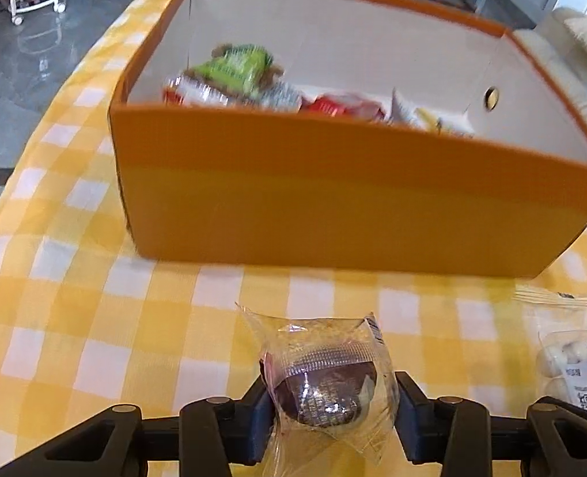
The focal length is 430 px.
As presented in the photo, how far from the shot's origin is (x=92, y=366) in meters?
0.209

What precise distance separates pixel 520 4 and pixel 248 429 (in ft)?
9.162

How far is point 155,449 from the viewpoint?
90mm

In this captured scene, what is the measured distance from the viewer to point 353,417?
0.122 metres

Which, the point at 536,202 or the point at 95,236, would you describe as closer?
the point at 536,202

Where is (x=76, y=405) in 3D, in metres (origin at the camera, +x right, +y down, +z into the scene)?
(-0.117, 0.084, 0.194)

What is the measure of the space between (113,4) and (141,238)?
1.687 meters

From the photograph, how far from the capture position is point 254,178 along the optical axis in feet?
0.681

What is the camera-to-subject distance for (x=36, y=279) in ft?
0.771

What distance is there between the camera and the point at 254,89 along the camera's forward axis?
282 millimetres

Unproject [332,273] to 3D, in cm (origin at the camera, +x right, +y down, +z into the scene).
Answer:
(2.4, 2.2, 26.8)

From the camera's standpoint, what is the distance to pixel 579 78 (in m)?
0.661

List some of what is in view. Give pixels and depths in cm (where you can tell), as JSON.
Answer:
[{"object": "clear wrapper", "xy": [328, 394]}, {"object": "yellow-checked counter", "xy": [66, 311], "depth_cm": 22.6}, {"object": "orange box", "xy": [348, 196], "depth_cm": 21.9}]

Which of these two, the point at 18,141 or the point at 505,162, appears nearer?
the point at 505,162

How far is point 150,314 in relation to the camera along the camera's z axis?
0.234 m

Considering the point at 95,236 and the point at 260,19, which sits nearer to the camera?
the point at 95,236

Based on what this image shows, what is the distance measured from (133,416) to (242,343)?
143 millimetres

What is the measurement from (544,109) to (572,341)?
0.657 ft
